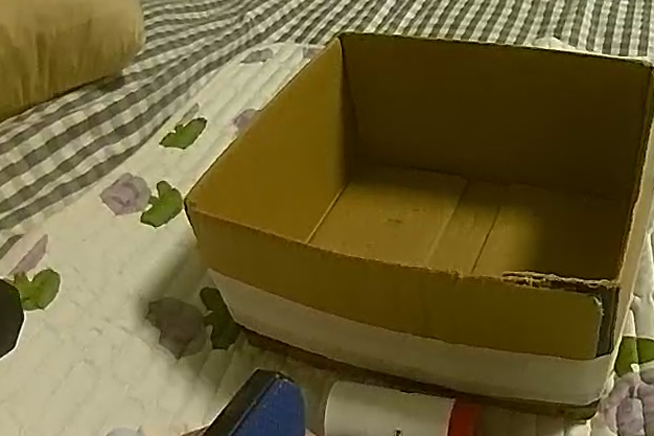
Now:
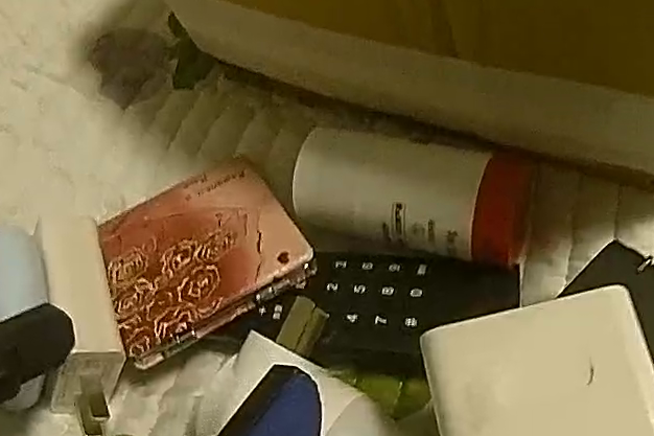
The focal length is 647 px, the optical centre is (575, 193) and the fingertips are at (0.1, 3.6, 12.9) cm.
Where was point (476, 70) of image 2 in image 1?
[440, 345]
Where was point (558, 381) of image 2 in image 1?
out of view
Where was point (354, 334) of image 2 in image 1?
out of view
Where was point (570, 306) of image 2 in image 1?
out of view
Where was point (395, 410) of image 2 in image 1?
out of view
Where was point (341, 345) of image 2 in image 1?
out of view
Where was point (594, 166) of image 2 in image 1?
[519, 402]
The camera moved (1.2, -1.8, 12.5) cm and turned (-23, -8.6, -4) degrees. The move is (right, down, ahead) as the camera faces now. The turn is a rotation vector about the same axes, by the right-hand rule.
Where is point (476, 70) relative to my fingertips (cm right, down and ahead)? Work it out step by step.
Match in image 1: (440, 345)
Lens distortion: too large to triangulate
Depth by eye ≈ 17.4 cm
Right of the camera = (x - centre x) * depth / focal length = (476 - 575) * 17.4 / 647 = -2.7 cm
Down from the camera = (y - centre y) * depth / focal length = (70 - 193) * 17.4 / 647 = -3.3 cm
From the fingertips = (right, down, depth) - fingertips = (-2.7, -3.3, 17.4) - (0.1, 3.6, 12.9) = (-2.8, -6.9, 4.5) cm
Between the fingers? no
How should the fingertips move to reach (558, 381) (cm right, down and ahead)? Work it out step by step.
Match in image 1: out of view, so can't triangulate
Depth by eye ≈ 13.0 cm
Right of the camera = (x - centre x) * depth / focal length = (558 - 575) * 13.0 / 647 = -0.3 cm
Down from the camera = (y - centre y) * depth / focal length = (381 - 193) * 13.0 / 647 = 3.8 cm
From the fingertips = (right, down, depth) - fingertips = (-0.3, 3.8, 13.0) - (0.1, 3.6, 12.9) = (-0.4, 0.2, 0.1) cm
Between the fingers? yes
